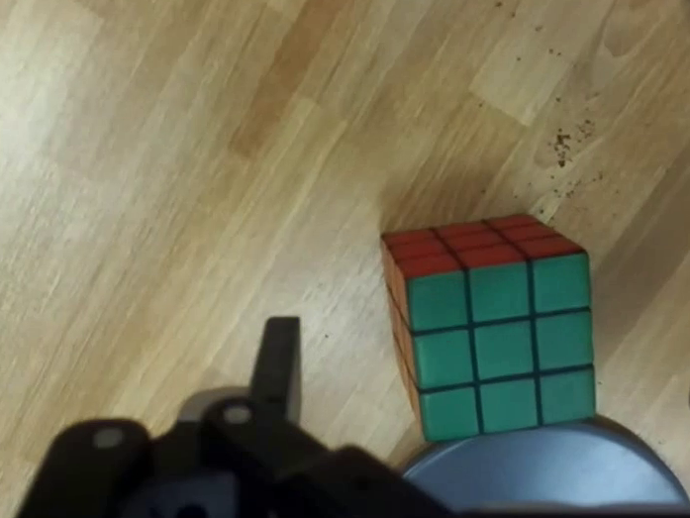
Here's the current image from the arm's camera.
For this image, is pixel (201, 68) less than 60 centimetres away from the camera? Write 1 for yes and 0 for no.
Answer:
1
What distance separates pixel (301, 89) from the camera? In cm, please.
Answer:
Around 24.5 centimetres.
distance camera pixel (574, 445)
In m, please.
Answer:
It's roughly 0.281 metres from the lens.
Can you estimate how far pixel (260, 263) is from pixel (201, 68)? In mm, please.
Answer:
approx 70 millimetres
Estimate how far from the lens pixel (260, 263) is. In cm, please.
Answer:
Somewhere near 26.1 centimetres.
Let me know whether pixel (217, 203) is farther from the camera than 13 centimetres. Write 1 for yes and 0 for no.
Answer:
1
